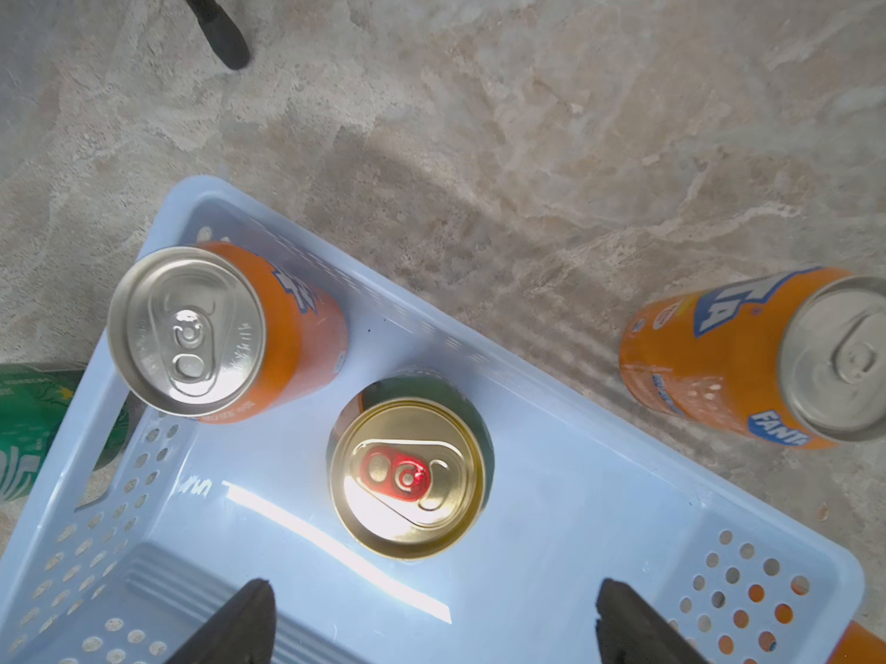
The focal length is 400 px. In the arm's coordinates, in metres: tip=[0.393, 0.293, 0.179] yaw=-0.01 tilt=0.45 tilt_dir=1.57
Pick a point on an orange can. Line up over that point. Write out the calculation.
Orange can: pixel (205, 331)
Going straight down, the gripper lands at: (438, 518)
Gap right in the image ≈ -0.083 m
Gap up in the image ≈ 0.062 m
Image right, in the arm's axes = (cos(yaw), sin(yaw)) = (cos(-0.01), sin(-0.01)) = (1.000, -0.010)
Image up, in the arm's axes = (-sin(yaw), cos(yaw)) = (0.010, 1.000)
Move = gap right × image right + gap up × image up = -0.083 × (1.000, -0.010) + 0.062 × (0.010, 1.000) = (-0.082, 0.063) m
New position = tip + move = (0.393, 0.293) + (-0.082, 0.063) = (0.311, 0.356) m
Length of the move = √((-0.082)² + 0.063²) = 0.103 m
Already lined up (within 0.02 m)? 0.103 ≥ 0.02, so no
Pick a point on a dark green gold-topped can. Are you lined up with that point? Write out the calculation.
Dark green gold-topped can: pixel (406, 478)
Going straight down, the gripper lands at: (438, 518)
Gap right in the image ≈ -0.011 m
Gap up in the image ≈ 0.014 m
Image right, in the arm's axes = (cos(yaw), sin(yaw)) = (cos(-0.01), sin(-0.01)) = (1.000, -0.010)
Image up, in the arm's axes = (-sin(yaw), cos(yaw)) = (0.010, 1.000)
Move = gap right × image right + gap up × image up = -0.011 × (1.000, -0.010) + 0.014 × (0.010, 1.000) = (-0.011, 0.014) m
New position = tip + move = (0.393, 0.293) + (-0.011, 0.014) = (0.382, 0.307) m
Length of the move = √((-0.011)² + 0.014²) = 0.018 m
Lined up (within 0.02 m)? 0.018 < 0.02, so yes
